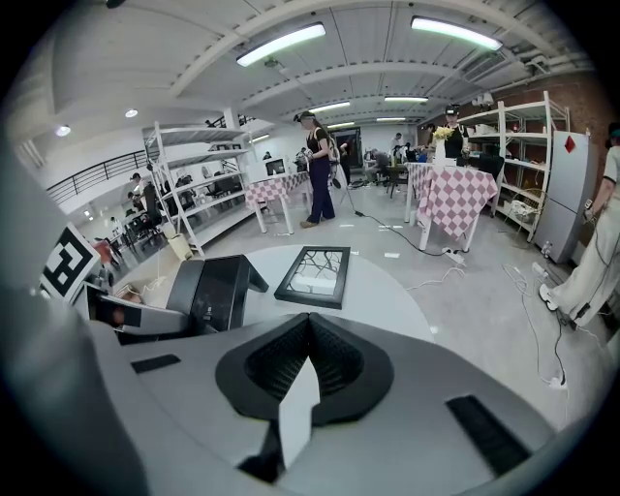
farthest of the surface at [232, 186] and the surface at [382, 178] ... surface at [382, 178]
farthest of the surface at [289, 170] and the surface at [320, 169] ... surface at [320, 169]
farthest of the surface at [357, 129] and the surface at [265, 163] ... surface at [357, 129]
d(the surface at [382, 178], the surface at [320, 169]) (feet) ... 11.9
